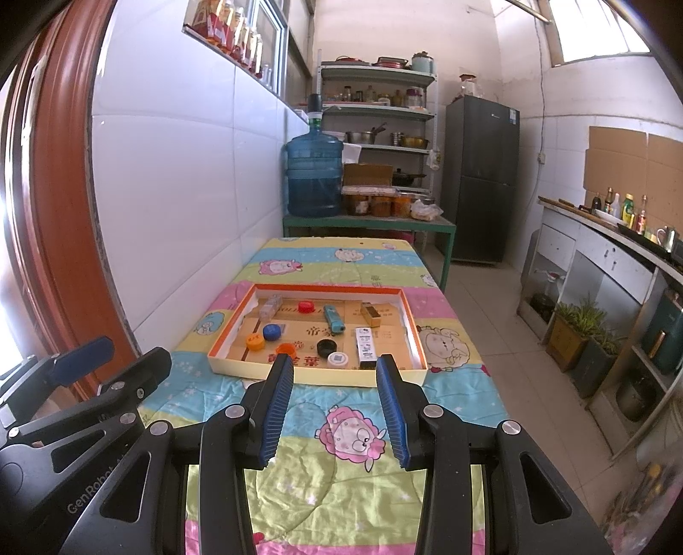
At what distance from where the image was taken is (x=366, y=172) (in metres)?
1.207

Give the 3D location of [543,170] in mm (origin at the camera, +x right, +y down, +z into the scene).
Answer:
(1725, -1018, 1521)

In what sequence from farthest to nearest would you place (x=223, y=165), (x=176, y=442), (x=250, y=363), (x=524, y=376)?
1. (x=524, y=376)
2. (x=223, y=165)
3. (x=250, y=363)
4. (x=176, y=442)

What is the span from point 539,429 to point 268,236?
1336mm

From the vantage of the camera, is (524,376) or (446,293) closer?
(524,376)

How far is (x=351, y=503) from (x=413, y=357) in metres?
0.236

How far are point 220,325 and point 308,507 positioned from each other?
0.353 m

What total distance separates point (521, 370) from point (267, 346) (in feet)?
3.988

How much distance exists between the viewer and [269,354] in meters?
0.388

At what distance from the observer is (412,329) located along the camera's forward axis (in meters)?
0.413

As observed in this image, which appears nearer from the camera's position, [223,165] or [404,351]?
[404,351]

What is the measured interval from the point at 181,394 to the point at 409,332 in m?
0.368

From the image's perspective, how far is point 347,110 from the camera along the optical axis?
190.3 cm

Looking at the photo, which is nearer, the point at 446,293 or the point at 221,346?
the point at 221,346

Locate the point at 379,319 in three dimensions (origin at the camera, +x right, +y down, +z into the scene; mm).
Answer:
(73, 46, 446)

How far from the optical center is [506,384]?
0.955 m

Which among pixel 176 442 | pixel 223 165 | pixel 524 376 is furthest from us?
pixel 524 376

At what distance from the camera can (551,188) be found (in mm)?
1475

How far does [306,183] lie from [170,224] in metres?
0.878

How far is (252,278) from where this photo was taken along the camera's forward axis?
0.627 meters

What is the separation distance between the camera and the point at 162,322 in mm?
363

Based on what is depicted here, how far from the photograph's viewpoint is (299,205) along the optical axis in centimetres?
118.8

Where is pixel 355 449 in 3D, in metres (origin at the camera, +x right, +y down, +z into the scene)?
(0.020, 0.173, 0.253)
